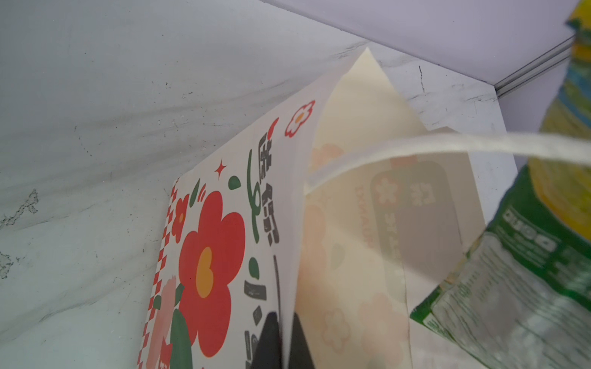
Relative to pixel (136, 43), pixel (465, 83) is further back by 31cm.
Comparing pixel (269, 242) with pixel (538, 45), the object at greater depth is pixel (538, 45).
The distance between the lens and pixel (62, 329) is 26cm.
